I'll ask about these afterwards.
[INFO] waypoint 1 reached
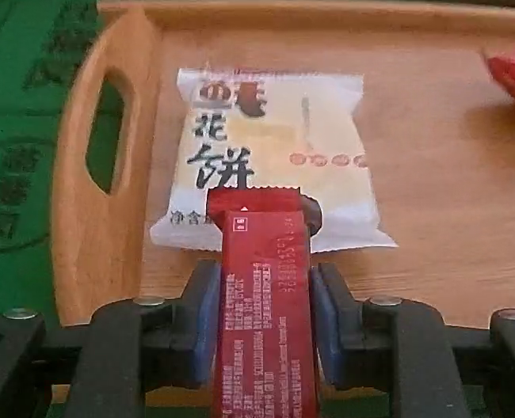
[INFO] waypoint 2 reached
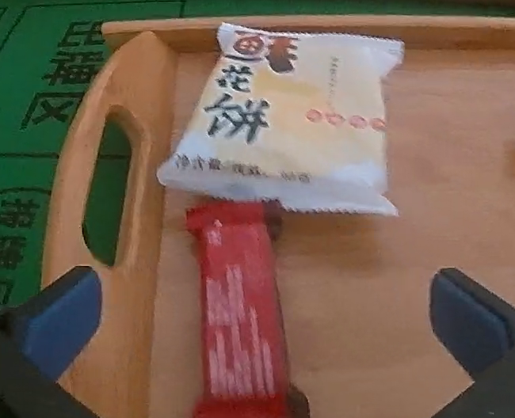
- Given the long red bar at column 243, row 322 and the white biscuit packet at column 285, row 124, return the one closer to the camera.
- The long red bar.
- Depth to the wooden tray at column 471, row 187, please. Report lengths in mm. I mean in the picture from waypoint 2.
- 250 millimetres.
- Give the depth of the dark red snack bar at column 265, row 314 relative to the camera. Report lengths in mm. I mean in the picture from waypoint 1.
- 142 millimetres.
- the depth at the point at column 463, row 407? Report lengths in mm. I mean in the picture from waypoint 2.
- 71 millimetres.
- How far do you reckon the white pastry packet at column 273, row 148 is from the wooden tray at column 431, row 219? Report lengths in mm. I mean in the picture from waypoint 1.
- 80 millimetres.
